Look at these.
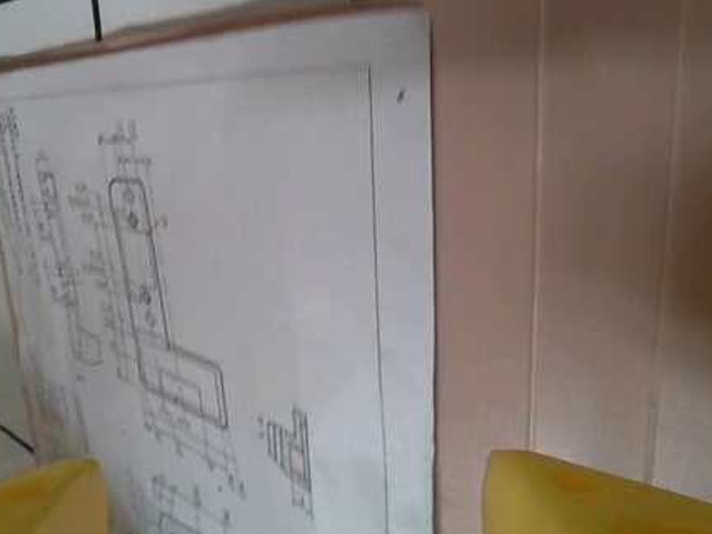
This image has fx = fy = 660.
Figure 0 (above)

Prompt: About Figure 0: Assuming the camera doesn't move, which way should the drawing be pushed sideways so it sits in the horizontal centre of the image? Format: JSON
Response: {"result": "right"}

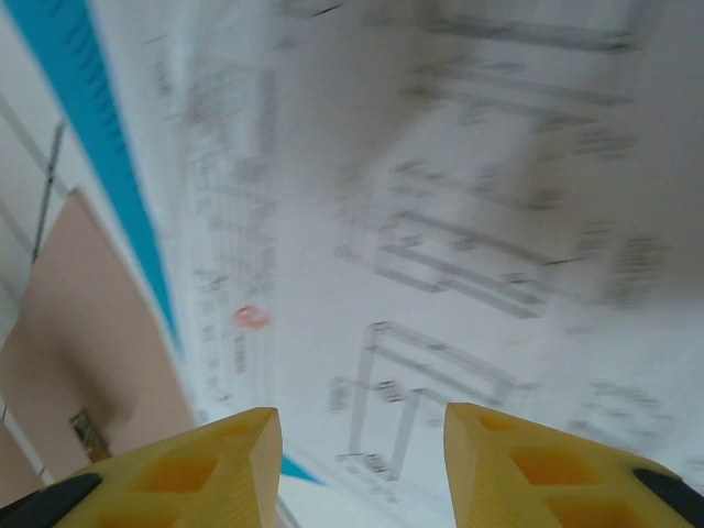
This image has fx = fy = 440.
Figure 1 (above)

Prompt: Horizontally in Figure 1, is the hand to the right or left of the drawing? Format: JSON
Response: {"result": "left"}

